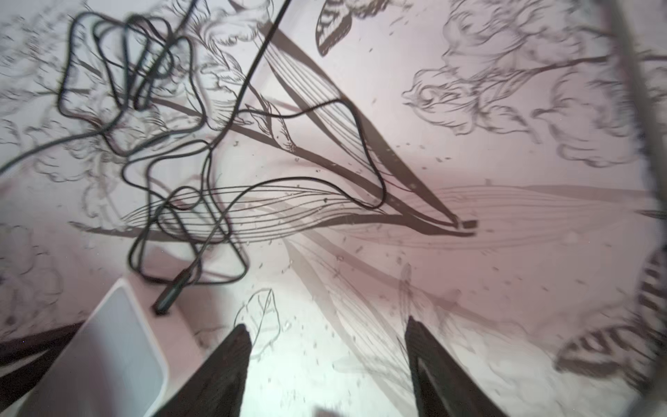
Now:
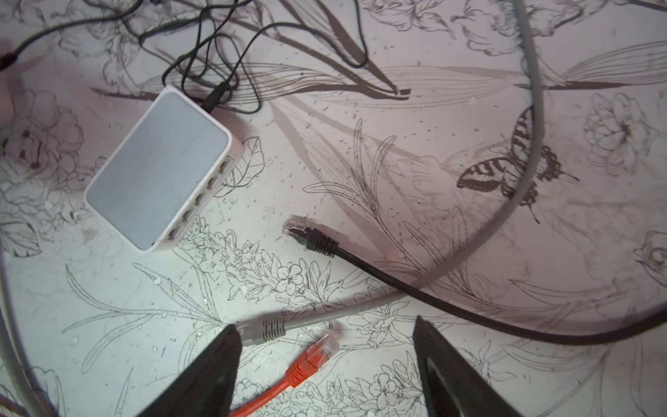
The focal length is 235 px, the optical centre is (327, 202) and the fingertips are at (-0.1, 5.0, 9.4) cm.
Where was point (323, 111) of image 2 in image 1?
[356, 252]
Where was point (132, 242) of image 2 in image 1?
out of view
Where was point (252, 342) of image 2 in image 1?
out of view
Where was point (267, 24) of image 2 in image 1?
[278, 132]
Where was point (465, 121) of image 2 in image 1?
[562, 269]
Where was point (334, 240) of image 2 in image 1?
out of view
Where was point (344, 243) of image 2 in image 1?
out of view
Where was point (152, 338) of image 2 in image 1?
out of view
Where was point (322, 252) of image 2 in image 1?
out of view
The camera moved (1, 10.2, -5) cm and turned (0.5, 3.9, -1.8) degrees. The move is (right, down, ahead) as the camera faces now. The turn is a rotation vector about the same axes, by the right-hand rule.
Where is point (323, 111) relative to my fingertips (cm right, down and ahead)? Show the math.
In image 1: (356, 252)
Lens distortion: small
Without the rotation = (356, 252) rotated by (-0.5, -3.9, 1.8) degrees = (338, 254)
Parallax in y = 254 - 111 = 143 px
Pixels from centre = 254 - 202 = 52 px
Depth = (focal length × move down - pixels from centre × move ahead) / parallax = (235 × 10.2 - 52 × (-5)) / 143 = (2397 - (-260)) / 143 = 2657 / 143 = 18.6 cm
Right of the camera ≈ -0.3 cm
Down from the camera ≈ -6.8 cm
From the fingertips = (right, down, depth) - fingertips = (-0.3, -6.8, 18.6) - (-0.1, 5.0, 9.4) = (-0.2, -11.8, 9.2) cm
If I closed now, would that point be between the fingertips? no
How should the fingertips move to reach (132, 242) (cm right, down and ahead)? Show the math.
In image 1: out of view, so can't triangulate
Depth ≈ 16.7 cm
Right of the camera = (x - centre x) × depth / focal length = (132 - 327) × 16.7 / 235 = -13.9 cm
Down from the camera = (y - centre y) × depth / focal length = (242 - 202) × 16.7 / 235 = 2.8 cm
From the fingertips = (right, down, depth) - fingertips = (-13.9, 2.8, 16.7) - (-0.1, 5.0, 9.4) = (-13.8, -2.2, 7.3) cm
If I closed now, would that point be between the fingertips? no
